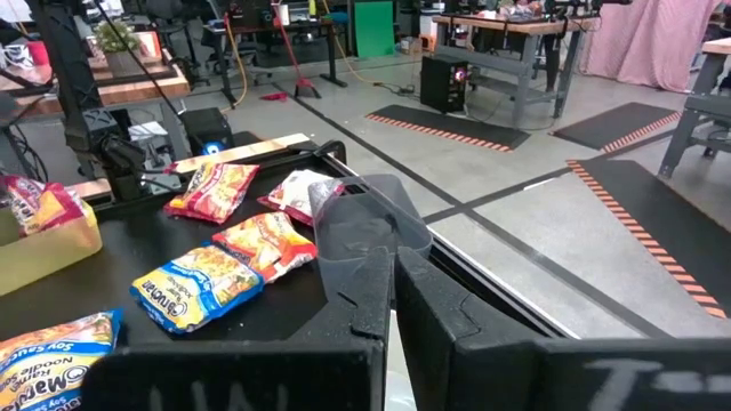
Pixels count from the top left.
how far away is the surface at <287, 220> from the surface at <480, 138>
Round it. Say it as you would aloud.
two hundred eighty-two centimetres
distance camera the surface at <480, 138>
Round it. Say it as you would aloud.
three hundred eight centimetres
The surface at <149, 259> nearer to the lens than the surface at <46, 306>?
no
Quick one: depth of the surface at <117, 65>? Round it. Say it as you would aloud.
one hundred fifty-four centimetres
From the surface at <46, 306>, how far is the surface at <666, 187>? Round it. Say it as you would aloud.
two hundred ninety-three centimetres
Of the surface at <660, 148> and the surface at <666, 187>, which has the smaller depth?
the surface at <666, 187>
